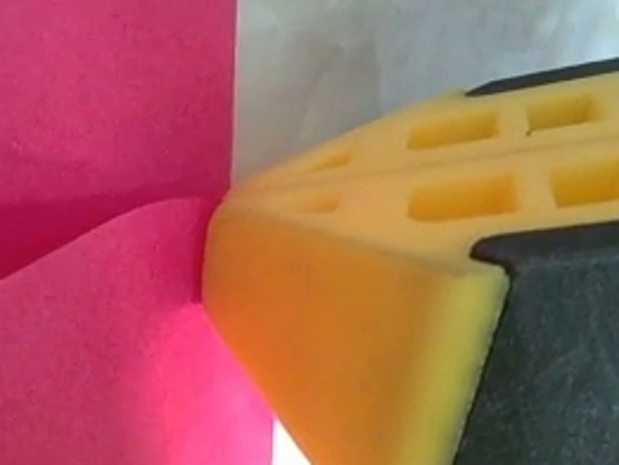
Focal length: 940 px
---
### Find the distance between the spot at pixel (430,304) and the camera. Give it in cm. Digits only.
7.4

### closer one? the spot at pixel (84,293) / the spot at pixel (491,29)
spot at pixel (84,293)

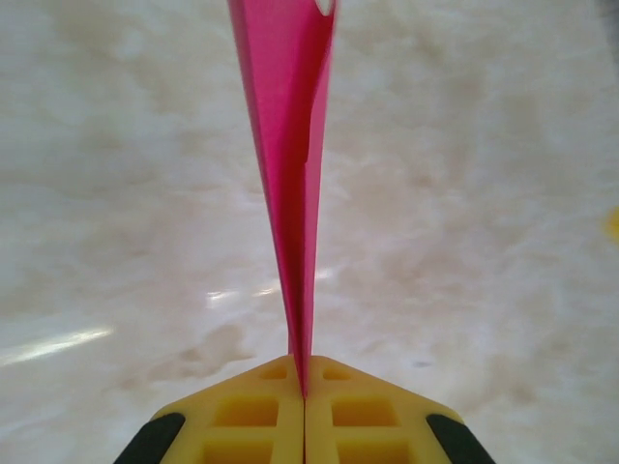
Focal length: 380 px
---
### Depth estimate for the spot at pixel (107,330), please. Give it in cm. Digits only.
21.5

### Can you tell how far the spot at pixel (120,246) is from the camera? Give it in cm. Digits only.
22.4

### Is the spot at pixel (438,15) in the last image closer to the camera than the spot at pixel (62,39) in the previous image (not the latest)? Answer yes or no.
No.

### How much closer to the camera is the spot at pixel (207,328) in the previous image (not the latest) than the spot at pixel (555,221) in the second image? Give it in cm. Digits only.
27.3

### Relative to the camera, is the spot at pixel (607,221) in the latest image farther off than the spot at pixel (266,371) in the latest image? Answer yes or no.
Yes.

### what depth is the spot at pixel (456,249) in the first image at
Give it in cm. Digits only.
7.6

